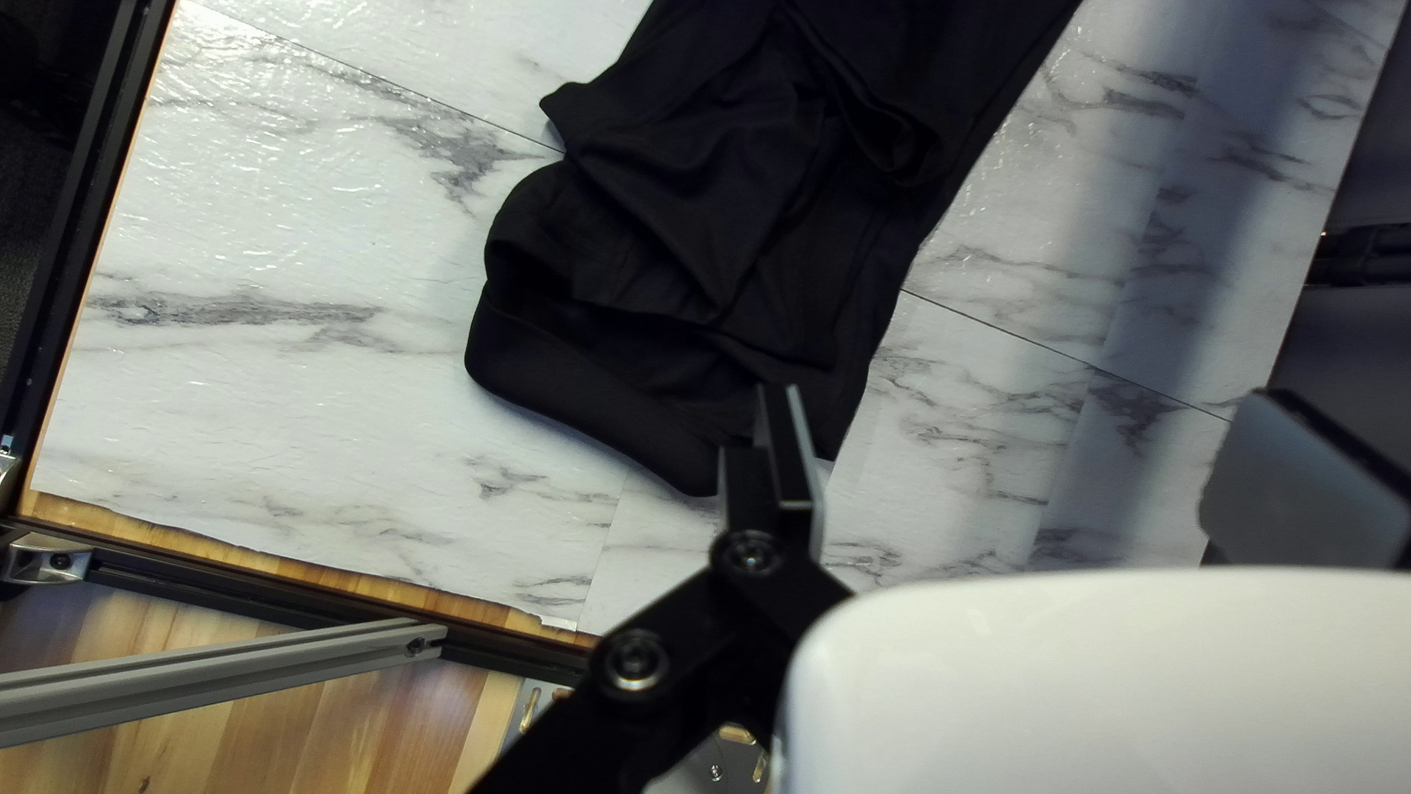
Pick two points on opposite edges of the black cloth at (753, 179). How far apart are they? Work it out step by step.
True size ≈ 23.5 cm
Opposite edges: (572, 83), (909, 263)
Size in pixels = √((909 - 572)² + (263 - 83)²) = 382 px
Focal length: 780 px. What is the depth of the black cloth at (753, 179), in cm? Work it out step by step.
Depth = focal length · true size / size in pixels = 780 · 23.5 / 382 = 48.0 cm
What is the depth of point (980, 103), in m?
0.506
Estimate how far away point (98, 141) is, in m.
0.399
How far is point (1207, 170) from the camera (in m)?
0.573
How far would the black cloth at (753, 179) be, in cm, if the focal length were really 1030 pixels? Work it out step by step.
Depth = focal length · true size / size in pixels = 1030 · 23.5 / 382 = 63.4 cm
